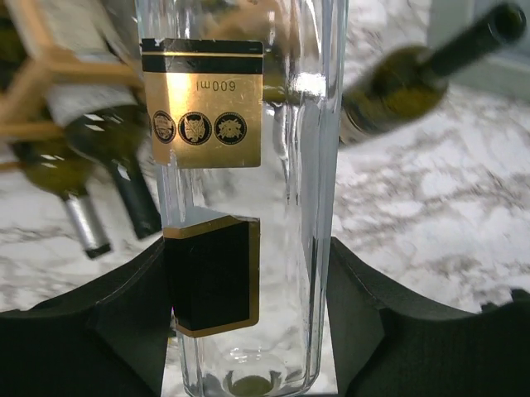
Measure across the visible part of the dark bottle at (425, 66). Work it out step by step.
Physical span: about 5.3 cm
Edge pixels: (411, 45), (444, 94)
Span in pixels = sqrt((444 - 411)^2 + (94 - 45)^2) = 59 px
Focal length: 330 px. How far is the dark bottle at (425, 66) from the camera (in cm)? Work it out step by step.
Distance = focal length * physical span / span in pixels = 330 * 5.3 / 59 = 29.6 cm
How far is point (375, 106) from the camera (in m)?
0.319
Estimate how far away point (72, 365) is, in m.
0.063
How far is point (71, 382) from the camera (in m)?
0.066
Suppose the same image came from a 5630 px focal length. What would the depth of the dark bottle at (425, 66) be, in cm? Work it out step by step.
Distance = focal length * physical span / span in pixels = 5630 * 5.3 / 59 = 505.7 cm
